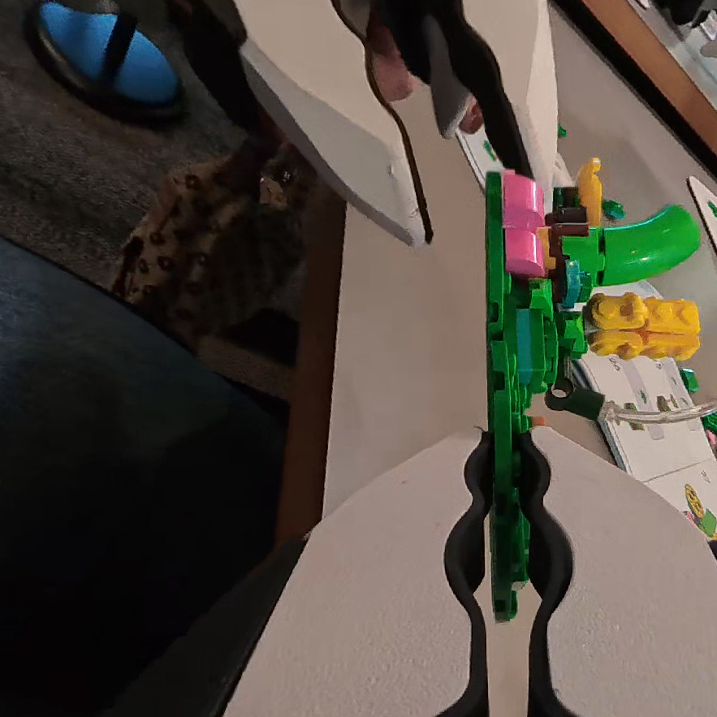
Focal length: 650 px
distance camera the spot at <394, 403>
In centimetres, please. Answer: Somewhere near 25.1 cm.
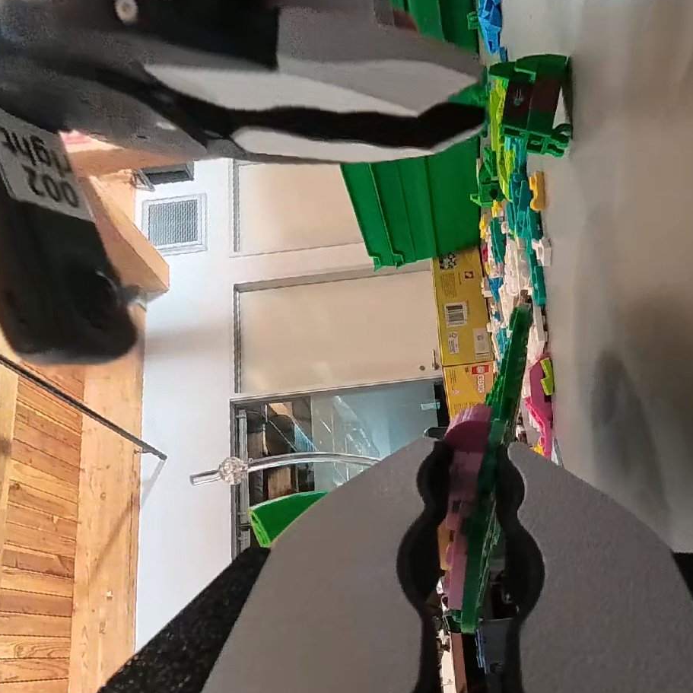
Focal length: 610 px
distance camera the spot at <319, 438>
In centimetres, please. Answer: Somewhere near 454.1 cm.
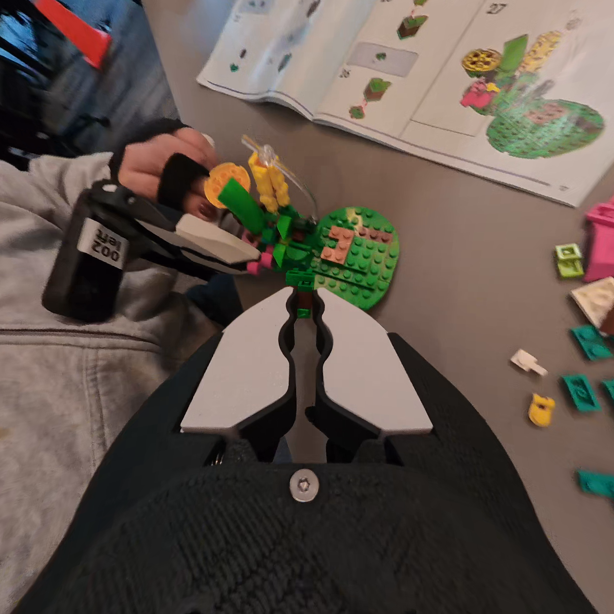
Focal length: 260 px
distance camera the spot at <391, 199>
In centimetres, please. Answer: Somewhere near 18.4 cm.
